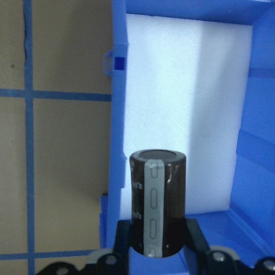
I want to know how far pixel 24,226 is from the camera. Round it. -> 37 cm
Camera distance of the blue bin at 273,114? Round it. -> 33 cm
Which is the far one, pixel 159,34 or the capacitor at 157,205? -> pixel 159,34
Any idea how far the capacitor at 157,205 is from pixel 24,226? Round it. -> 31 cm
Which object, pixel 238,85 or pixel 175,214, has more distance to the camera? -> pixel 238,85
